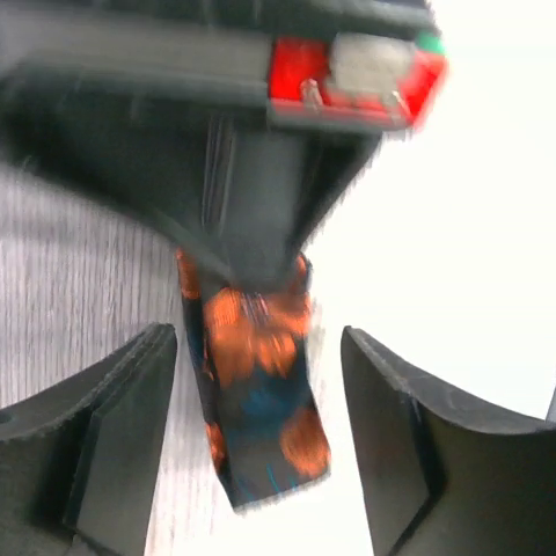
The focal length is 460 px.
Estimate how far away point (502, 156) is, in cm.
17.0
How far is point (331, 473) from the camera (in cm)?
19.0
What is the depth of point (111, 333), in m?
0.16
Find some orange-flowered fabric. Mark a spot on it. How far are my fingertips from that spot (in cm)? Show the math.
Where the fingertips would meet: pixel (257, 336), depth ≈ 14.9 cm
Orange-flowered fabric: pixel (270, 448), depth ≈ 14.1 cm
Forward = object depth - fingertip depth = 14.1 - 14.9 = -0.8 cm
Right of the fingertips ≈ 0.4 cm
Down from the fingertips ≈ 3.4 cm
Distance = √(forward² + right² + down²) = √((-0.8)² + 0.4² + 3.4²) = 3.5 cm
